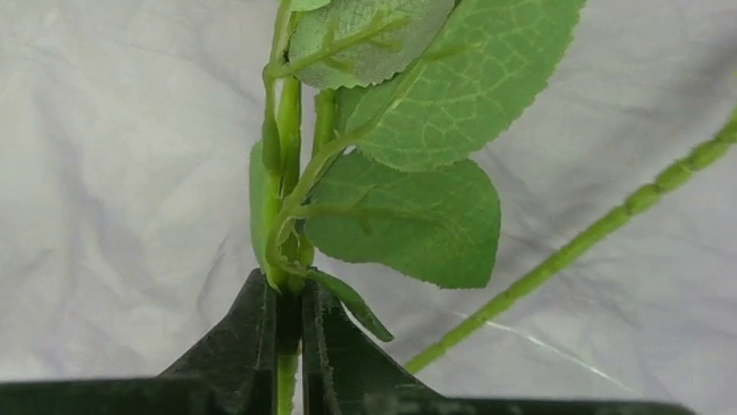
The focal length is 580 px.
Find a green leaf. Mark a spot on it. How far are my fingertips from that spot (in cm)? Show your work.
Where the fingertips would meet: at (289, 316), depth ≈ 14.8 cm
Green leaf: at (432, 113), depth ≈ 8.6 cm
Ahead = object depth - fingertip depth = 8.6 - 14.8 = -6.2 cm
Right of the fingertips ≈ 2.2 cm
Down from the fingertips ≈ -4.1 cm
Distance = sqrt(ahead^2 + right^2 + down^2) = sqrt((-6.2)^2 + 2.2^2 + (-4.1)^2) = 7.8 cm
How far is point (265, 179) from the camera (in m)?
0.111
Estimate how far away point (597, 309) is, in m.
0.185
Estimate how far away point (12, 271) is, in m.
0.215
